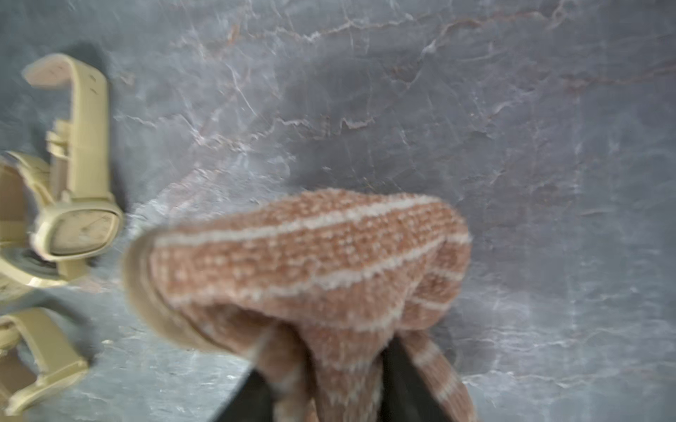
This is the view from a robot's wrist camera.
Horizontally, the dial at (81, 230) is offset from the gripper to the left.
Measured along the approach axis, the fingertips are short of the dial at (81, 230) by 0.055 meters.
